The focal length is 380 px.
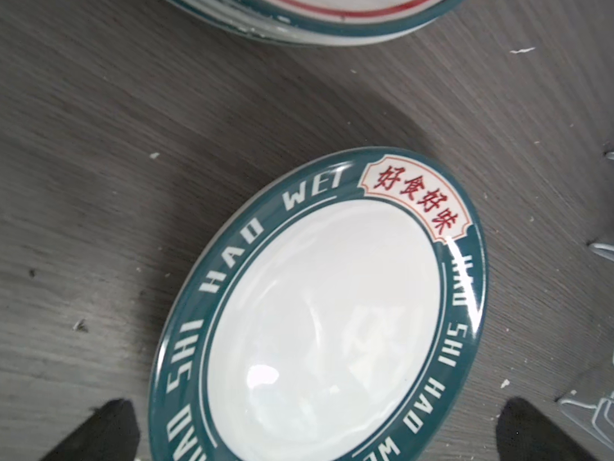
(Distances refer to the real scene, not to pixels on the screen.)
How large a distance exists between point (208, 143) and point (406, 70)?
10.5 centimetres

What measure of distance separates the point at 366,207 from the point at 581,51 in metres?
0.214

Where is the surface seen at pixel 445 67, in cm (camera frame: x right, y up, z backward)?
(7.4, 8.1, -19.6)

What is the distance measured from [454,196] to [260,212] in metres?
0.098

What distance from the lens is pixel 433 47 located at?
18.9 cm

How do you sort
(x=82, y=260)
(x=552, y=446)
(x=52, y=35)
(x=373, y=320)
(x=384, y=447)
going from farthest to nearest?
(x=384, y=447)
(x=373, y=320)
(x=82, y=260)
(x=52, y=35)
(x=552, y=446)

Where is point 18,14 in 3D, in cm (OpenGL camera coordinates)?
(-8.6, 6.0, -11.0)

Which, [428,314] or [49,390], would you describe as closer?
[49,390]

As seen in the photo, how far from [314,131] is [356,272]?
2.47 inches

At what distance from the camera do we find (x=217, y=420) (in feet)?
0.511

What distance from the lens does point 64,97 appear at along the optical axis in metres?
0.121

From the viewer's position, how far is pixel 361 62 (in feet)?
0.560

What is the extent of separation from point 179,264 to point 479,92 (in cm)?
18.4

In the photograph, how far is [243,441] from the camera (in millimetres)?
166

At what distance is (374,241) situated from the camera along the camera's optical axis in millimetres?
173

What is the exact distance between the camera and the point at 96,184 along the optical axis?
13.2 centimetres

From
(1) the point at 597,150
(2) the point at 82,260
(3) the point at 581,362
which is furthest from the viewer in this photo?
(3) the point at 581,362

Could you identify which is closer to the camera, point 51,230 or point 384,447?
point 51,230

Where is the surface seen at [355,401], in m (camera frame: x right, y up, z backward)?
(0.025, -0.081, -0.196)

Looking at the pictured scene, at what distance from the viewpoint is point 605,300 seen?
371mm

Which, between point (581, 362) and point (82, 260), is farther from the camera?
point (581, 362)

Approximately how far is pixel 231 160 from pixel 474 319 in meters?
0.154

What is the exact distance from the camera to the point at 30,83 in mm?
116
